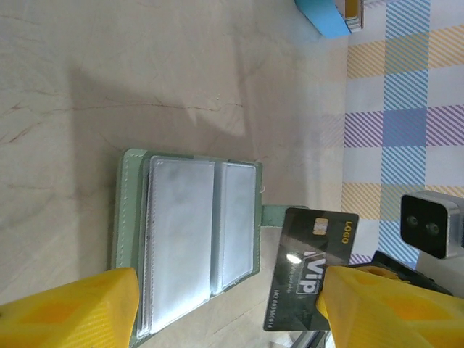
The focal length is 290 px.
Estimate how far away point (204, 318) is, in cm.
21.0
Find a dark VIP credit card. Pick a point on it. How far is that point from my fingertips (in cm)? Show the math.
Where the fingertips would meet: pixel (230, 282), depth ≈ 9.3 cm
Dark VIP credit card: pixel (317, 237), depth ≈ 18.4 cm
Ahead = object depth - fingertip depth = 18.4 - 9.3 = 9.1 cm
Right of the fingertips ≈ 5.8 cm
Down from the fingertips ≈ 0.5 cm
Straight-line distance = sqrt(ahead^2 + right^2 + down^2) = sqrt(9.1^2 + 5.8^2 + 0.5^2) = 10.8 cm
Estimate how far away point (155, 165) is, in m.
0.15
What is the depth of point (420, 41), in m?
0.66
